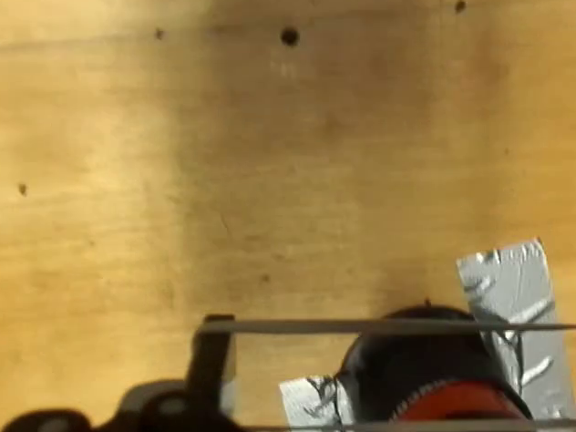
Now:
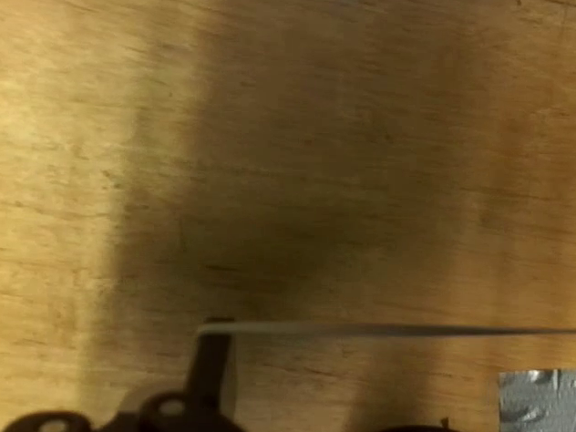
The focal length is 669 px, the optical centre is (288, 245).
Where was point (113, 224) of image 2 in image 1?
[181, 227]
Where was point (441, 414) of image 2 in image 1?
[423, 296]
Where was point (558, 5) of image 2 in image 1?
[434, 10]
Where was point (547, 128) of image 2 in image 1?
[447, 93]
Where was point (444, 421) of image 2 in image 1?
[426, 300]
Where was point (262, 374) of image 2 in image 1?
[298, 299]
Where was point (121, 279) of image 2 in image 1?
[195, 259]
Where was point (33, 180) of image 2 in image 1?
[126, 212]
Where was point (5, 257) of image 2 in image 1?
[122, 263]
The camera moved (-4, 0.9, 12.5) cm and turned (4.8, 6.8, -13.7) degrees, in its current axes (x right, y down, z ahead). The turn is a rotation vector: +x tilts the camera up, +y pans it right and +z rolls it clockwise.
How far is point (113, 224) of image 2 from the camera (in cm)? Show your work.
In image 1: (181, 227)
Lens distortion: small
Corrected for the turn = (181, 227) rotated by (-4.8, -6.8, 13.7) degrees = (99, 248)
Disparity in y = 248 - 224 = 24 px
Pixels from centre = 248 - 245 = 3 px
Depth = (focal length * move down - pixels from centre * move ahead) / disparity = (669 * 0.9 - 3 * 12.5) / 24 = (602.1 - 37.5) / 24 = 564.6 / 24 = 23.5 cm
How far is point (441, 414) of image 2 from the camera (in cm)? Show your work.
In image 1: (423, 296)
Lens distortion: small
Corrected for the turn = (423, 296) rotated by (-4.8, -6.8, 13.7) degrees = (321, 372)
Disparity in x = 321 - 441 = -120 px
Pixels from centre = 321 - 288 = 33 px
Depth = (focal length * move right - pixels from centre * move ahead) / disparity = (669 * (-4) - 33 * 12.5) / (-120) = (-2676 - 412.5) / (-120) = -3088.5 / (-120) = 25.7 cm
